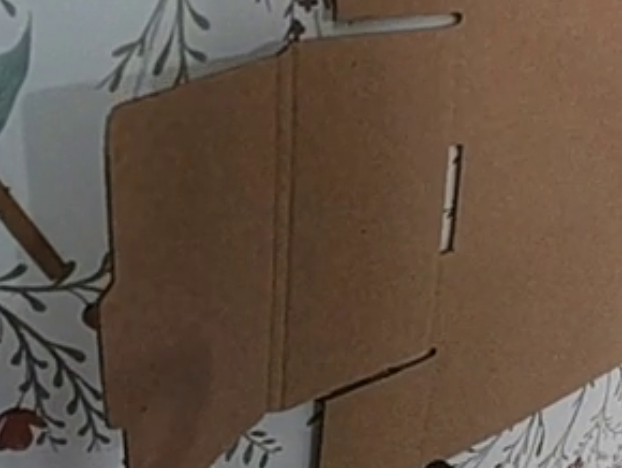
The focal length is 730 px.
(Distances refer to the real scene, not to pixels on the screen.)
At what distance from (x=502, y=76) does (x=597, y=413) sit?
0.170 meters

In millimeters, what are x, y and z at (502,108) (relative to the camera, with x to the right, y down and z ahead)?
(52, -32, 192)

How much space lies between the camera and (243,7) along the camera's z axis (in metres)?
0.142

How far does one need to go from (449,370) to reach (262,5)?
126 millimetres

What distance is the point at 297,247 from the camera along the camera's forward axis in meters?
0.169

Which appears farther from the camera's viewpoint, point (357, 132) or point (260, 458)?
point (260, 458)

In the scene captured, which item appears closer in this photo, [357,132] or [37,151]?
[37,151]

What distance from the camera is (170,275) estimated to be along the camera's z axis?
15.3cm

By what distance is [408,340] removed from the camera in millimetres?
203

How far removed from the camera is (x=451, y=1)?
0.170m

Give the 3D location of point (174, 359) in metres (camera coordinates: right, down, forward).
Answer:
(-0.030, 0.029, 0.162)

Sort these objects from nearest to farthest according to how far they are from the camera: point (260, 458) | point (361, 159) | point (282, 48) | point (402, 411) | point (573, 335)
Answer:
point (282, 48), point (361, 159), point (260, 458), point (402, 411), point (573, 335)

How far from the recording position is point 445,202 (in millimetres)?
191

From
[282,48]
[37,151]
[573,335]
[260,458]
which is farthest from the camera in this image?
[573,335]

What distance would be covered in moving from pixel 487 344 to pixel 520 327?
1.5 centimetres

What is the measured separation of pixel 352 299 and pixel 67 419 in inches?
2.95

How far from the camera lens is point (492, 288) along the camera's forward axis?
0.216 metres

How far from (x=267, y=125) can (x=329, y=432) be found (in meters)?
0.092

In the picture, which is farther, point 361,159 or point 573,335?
point 573,335

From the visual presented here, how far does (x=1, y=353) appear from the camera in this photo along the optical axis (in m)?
0.140

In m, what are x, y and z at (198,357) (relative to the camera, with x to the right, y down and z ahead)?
(-0.025, 0.028, 0.165)

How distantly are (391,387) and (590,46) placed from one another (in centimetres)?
11.5

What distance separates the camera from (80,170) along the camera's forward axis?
0.446 feet
